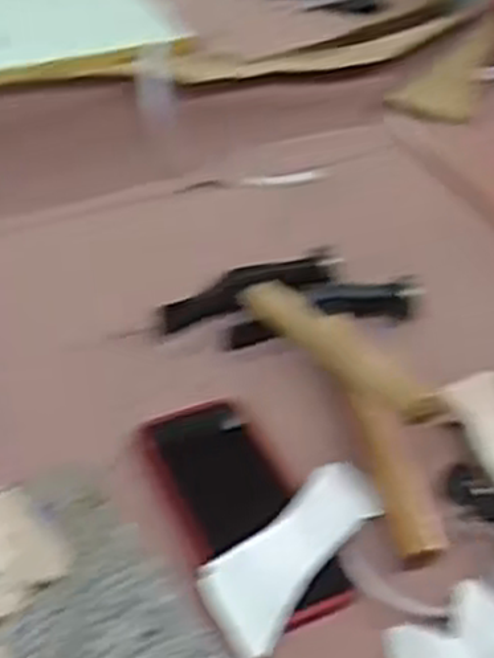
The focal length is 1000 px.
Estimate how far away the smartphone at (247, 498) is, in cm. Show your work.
Edge pixels: (173, 413), (310, 623)
Actual size across the view ~ 15.3 cm
Apparent size = sqrt((310 - 173)**2 + (623 - 413)**2) = 251 px
Depth = focal length * actual size / apparent size = 1000 * 15.3 / 251 = 61.0 cm
